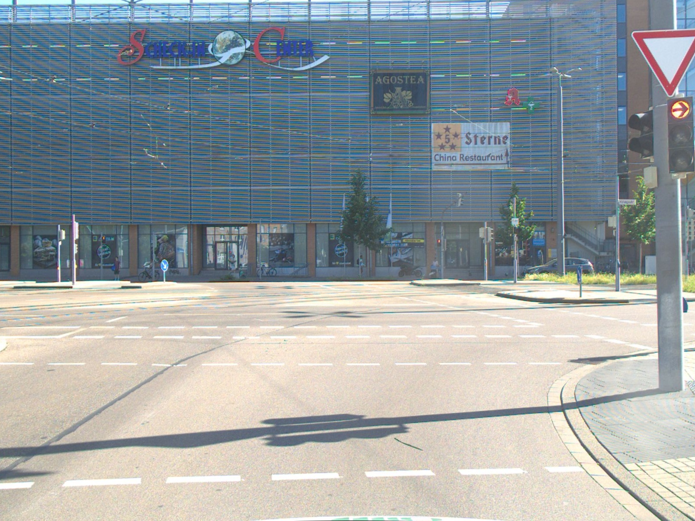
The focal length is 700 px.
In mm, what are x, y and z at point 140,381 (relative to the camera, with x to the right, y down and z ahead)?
(-2504, 1398, 8488)

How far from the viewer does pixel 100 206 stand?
62993 millimetres

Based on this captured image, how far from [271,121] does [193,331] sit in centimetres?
5068

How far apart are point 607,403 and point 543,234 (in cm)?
5745

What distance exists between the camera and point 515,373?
9446mm

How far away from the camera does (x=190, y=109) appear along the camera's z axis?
68564 mm

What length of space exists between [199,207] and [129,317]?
4726 centimetres

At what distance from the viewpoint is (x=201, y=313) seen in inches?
701

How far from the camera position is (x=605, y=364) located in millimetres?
10181

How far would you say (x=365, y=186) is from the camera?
62481 mm

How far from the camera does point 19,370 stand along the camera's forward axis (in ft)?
30.1

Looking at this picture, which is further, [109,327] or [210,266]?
[210,266]

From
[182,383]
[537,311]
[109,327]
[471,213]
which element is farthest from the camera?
[471,213]

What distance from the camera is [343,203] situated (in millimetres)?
62530

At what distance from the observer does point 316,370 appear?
9523 mm

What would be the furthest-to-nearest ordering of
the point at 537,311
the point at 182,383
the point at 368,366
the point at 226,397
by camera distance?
the point at 537,311, the point at 368,366, the point at 182,383, the point at 226,397

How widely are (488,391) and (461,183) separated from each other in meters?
55.5

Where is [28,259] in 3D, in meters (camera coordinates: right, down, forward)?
(-29.03, -0.10, 63.85)

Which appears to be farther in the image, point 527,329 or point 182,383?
point 527,329

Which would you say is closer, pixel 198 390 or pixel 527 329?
pixel 198 390

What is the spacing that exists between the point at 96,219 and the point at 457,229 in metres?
32.8

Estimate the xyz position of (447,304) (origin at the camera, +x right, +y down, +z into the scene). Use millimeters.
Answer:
(3026, 1272, 21330)

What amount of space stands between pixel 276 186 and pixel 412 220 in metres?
12.5
